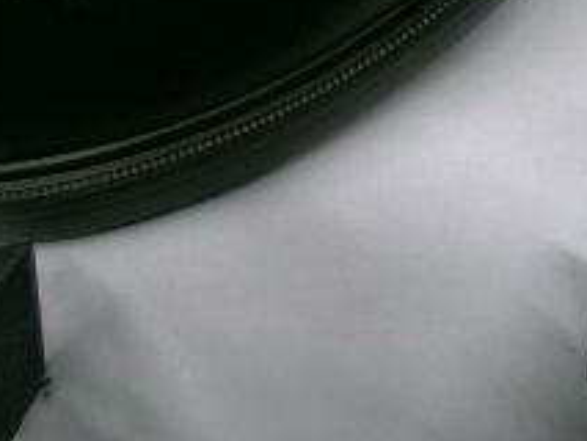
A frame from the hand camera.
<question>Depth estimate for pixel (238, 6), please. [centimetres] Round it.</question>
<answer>11</answer>
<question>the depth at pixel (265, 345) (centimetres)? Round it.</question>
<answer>13</answer>
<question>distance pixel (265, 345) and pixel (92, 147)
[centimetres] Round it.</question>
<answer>6</answer>
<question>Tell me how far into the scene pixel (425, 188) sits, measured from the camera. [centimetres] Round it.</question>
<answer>14</answer>
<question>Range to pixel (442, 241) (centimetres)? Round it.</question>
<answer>14</answer>
